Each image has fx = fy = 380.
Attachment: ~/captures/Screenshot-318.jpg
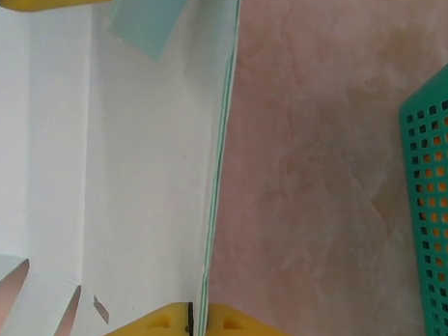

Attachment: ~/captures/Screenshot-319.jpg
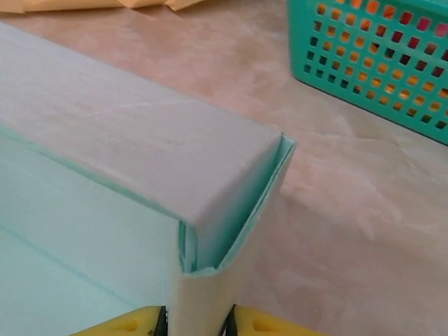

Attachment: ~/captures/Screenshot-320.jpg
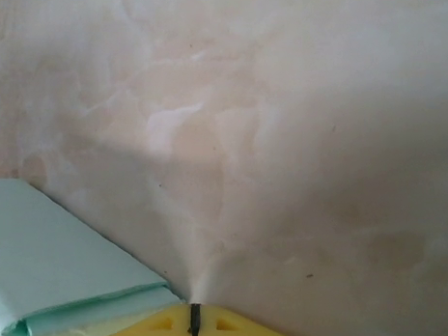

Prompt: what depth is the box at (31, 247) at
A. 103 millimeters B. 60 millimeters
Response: A. 103 millimeters

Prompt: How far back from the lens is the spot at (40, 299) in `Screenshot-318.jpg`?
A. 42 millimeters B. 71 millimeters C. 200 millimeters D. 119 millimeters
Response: C. 200 millimeters

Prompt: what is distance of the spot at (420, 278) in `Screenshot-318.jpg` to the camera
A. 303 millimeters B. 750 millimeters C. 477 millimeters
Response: A. 303 millimeters

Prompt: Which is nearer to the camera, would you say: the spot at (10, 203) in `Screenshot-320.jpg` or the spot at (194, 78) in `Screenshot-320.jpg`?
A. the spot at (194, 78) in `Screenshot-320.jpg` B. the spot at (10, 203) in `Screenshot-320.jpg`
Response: A. the spot at (194, 78) in `Screenshot-320.jpg`

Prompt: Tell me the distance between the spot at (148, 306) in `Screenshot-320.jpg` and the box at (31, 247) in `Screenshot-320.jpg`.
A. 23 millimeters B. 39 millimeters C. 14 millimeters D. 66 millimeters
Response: B. 39 millimeters

